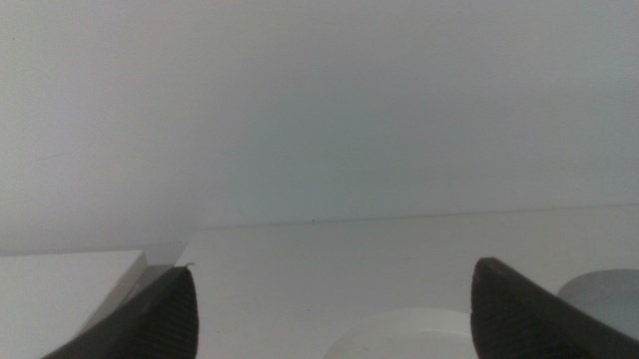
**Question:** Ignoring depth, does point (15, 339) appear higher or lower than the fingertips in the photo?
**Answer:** lower

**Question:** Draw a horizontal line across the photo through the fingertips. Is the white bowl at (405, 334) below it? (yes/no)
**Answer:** yes

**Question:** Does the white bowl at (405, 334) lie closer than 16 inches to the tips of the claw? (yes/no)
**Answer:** yes

